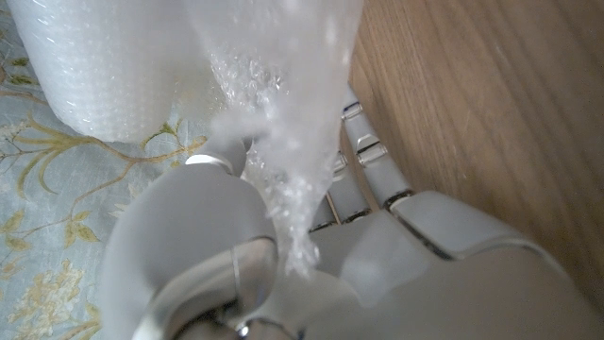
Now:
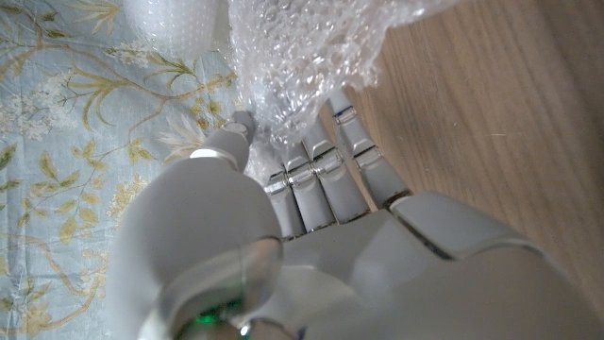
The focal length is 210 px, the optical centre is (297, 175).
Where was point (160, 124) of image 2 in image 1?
[119, 193]
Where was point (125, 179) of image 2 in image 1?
[50, 267]
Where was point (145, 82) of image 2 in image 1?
[114, 141]
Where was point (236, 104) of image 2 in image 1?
hidden
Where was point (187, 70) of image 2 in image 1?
[169, 129]
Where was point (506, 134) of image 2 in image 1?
out of view
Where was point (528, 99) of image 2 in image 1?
out of view
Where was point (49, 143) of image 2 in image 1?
out of view
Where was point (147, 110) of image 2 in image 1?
[106, 176]
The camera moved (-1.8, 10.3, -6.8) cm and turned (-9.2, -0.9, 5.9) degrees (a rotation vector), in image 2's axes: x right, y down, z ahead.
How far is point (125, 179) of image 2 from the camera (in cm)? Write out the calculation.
In image 1: (50, 267)
Lens distortion: small, but non-square pixels can throw off triangulation
Depth: about 40.5 cm
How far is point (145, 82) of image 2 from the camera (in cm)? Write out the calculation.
In image 1: (114, 141)
Lens distortion: small, but non-square pixels can throw off triangulation
Depth: about 48.0 cm
